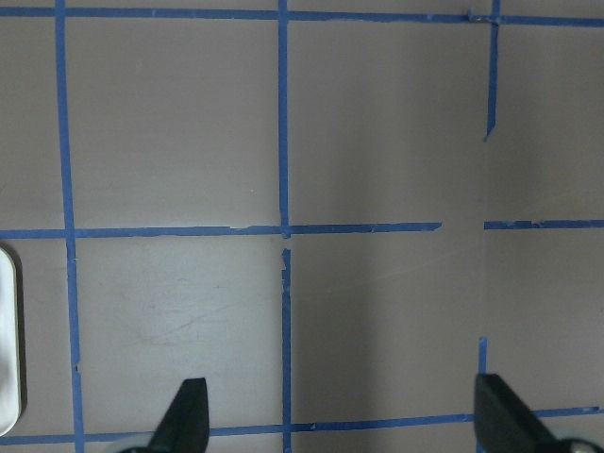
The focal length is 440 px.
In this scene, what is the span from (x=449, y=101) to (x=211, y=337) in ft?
1.279

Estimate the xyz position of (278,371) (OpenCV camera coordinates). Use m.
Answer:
(-0.032, 0.173, 0.518)

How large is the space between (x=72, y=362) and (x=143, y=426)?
111mm

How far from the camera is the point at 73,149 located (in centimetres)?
47.9

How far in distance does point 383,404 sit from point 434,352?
3.50 inches

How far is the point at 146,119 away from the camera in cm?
48.2

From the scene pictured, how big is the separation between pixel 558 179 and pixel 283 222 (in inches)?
13.21

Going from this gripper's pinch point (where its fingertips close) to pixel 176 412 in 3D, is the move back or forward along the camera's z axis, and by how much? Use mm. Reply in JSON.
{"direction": "back", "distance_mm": 39}

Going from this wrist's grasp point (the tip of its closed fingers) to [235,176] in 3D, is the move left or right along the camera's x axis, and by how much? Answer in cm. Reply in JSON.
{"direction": "left", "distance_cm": 9.2}

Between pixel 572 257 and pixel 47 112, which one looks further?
pixel 572 257

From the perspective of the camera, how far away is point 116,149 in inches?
18.98

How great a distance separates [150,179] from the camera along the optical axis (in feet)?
1.601

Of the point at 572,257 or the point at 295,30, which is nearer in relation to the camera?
the point at 295,30

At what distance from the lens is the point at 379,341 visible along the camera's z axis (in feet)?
1.724

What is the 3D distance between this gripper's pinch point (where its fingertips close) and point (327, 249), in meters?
0.352

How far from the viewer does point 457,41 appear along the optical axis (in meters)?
0.503

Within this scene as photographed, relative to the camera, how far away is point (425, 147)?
51.0 centimetres

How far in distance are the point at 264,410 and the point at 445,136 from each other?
38.9cm

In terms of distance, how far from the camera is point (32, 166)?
18.76 inches

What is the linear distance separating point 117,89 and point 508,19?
1.479ft

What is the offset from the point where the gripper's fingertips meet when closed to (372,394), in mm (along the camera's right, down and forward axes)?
(69, 146, 370)

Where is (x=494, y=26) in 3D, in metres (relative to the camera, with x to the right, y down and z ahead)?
(0.219, -0.231, 0.505)

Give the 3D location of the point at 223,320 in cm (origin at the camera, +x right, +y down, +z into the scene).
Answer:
(-9.7, 11.0, 50.8)

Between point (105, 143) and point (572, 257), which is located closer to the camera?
point (105, 143)

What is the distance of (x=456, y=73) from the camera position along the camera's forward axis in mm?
506
